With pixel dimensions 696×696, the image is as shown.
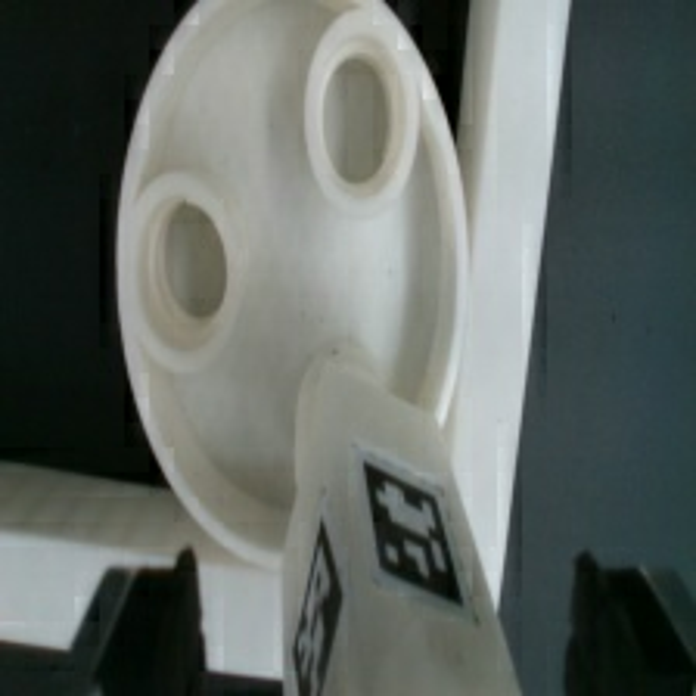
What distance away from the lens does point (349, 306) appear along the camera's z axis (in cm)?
16.7

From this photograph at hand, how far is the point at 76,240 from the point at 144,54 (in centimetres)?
4.2

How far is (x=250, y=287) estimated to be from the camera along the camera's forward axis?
0.164 m

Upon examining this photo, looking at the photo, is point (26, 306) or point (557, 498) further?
point (557, 498)

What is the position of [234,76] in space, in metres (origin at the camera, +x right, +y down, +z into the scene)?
(-0.037, -0.047, 0.154)

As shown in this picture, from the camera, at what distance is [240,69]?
0.504 ft

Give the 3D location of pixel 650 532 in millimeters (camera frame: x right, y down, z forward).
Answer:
(118, 42, 195)

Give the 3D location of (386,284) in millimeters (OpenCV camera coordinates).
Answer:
(12, -11, 167)

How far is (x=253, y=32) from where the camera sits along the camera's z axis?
0.152 metres

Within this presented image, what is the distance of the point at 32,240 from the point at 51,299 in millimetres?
12

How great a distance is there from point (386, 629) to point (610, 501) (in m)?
0.139

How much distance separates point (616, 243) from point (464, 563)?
0.113 meters

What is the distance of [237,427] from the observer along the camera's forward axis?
0.168 meters

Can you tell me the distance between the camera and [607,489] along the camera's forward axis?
19.1 centimetres

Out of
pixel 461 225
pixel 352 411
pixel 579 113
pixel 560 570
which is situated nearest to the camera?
pixel 352 411

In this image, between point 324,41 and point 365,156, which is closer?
point 324,41

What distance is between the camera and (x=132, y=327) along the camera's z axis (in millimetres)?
141

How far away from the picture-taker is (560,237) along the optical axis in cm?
17.7

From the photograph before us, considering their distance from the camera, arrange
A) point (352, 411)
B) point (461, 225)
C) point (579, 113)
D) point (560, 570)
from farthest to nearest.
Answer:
1. point (560, 570)
2. point (579, 113)
3. point (461, 225)
4. point (352, 411)

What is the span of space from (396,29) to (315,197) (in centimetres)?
4.2

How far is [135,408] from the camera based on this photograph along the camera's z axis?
0.172 metres

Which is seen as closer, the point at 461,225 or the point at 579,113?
the point at 461,225

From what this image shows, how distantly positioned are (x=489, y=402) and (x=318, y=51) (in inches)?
3.04
